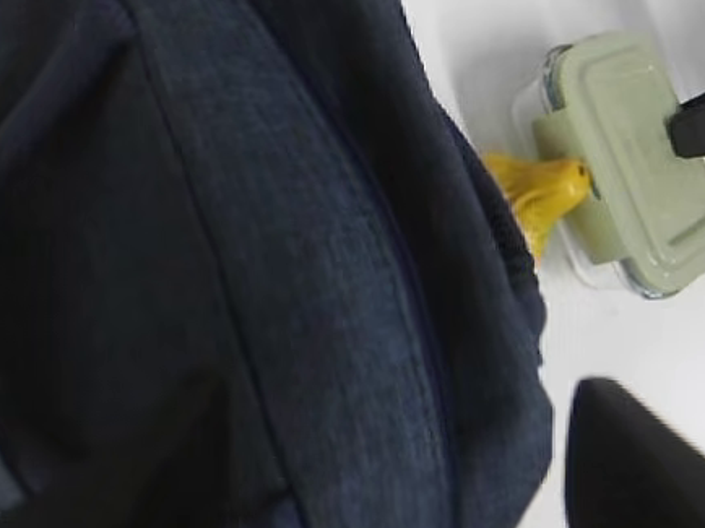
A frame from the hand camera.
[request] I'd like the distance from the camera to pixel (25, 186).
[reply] Its depth is about 20.9 cm.
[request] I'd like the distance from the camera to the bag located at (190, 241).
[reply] Its depth is about 17.8 cm.
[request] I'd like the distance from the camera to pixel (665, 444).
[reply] Its depth is about 9.8 cm.
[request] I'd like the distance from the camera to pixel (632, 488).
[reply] Its depth is about 9.6 cm.
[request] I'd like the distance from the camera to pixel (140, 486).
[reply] Its depth is about 8.5 cm.
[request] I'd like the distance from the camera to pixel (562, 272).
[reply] Its depth is about 48.5 cm.
